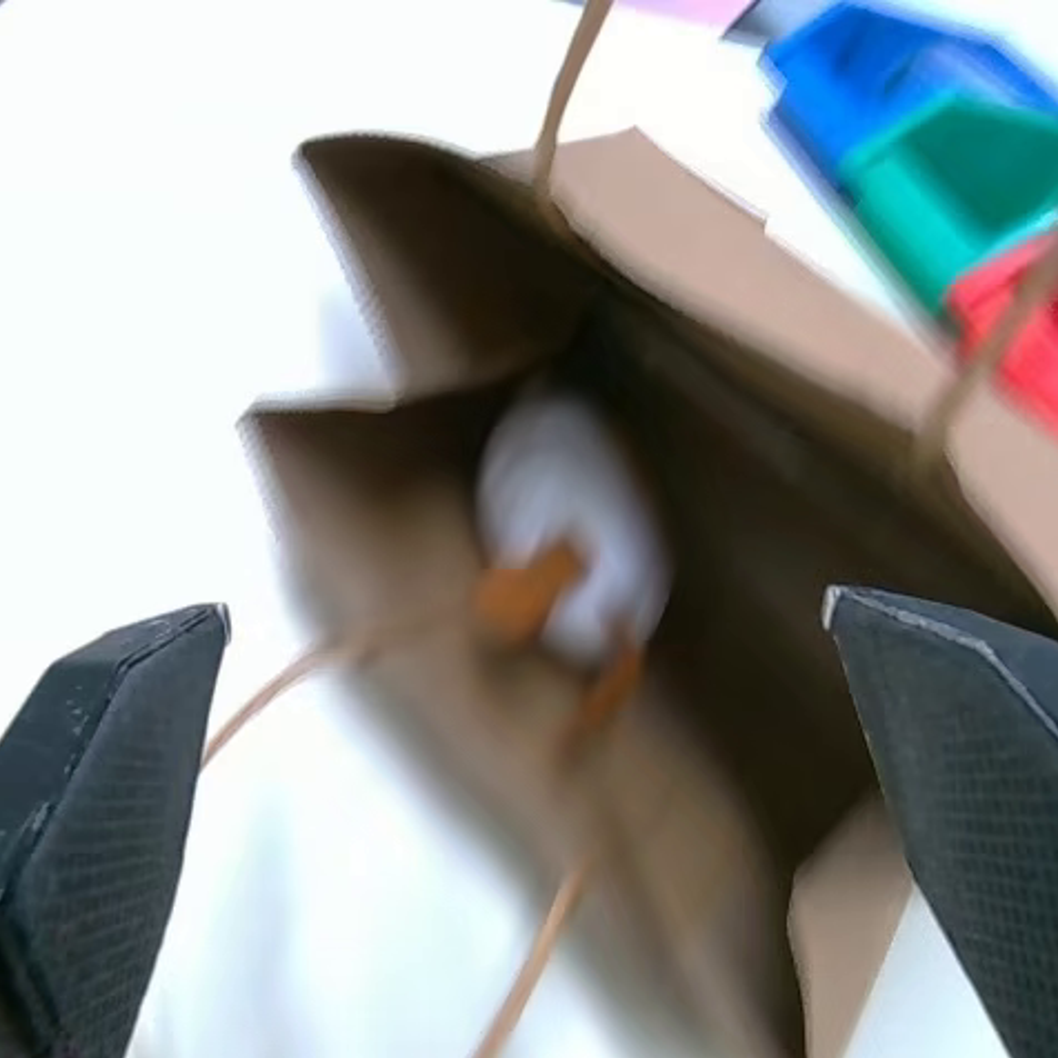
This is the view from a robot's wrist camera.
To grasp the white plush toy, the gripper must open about 5.0 centimetres.
